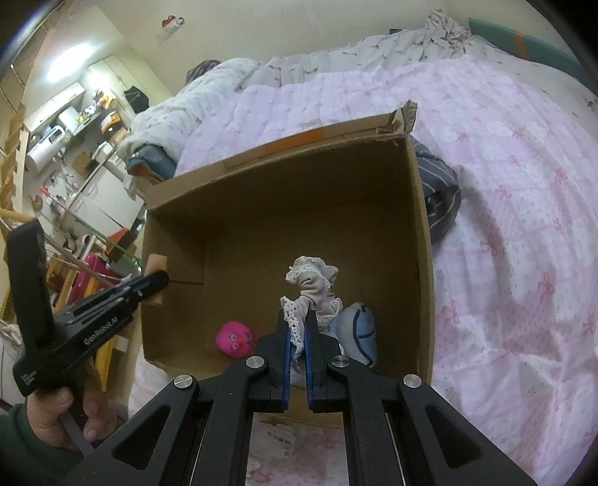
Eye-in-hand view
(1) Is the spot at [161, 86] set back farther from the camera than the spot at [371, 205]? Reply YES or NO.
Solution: YES
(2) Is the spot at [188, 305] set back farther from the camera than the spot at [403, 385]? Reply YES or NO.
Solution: YES
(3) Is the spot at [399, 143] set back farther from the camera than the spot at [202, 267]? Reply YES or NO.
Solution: NO
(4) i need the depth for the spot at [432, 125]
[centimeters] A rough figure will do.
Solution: ~30 centimetres
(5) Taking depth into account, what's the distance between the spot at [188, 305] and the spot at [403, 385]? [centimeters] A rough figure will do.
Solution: ~29 centimetres
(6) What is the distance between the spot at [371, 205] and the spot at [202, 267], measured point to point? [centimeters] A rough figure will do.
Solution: ~24 centimetres
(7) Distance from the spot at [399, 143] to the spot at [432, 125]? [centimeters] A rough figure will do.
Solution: ~30 centimetres
